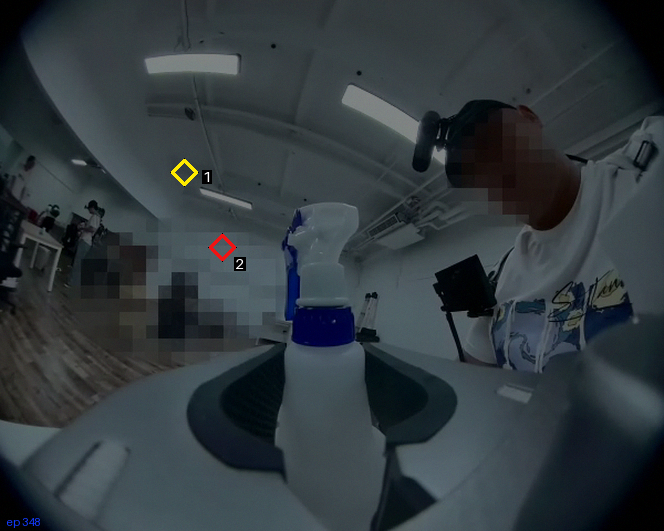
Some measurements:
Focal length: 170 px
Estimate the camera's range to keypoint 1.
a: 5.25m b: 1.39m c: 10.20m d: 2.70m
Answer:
d
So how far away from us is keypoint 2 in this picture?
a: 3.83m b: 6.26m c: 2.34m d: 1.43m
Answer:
a
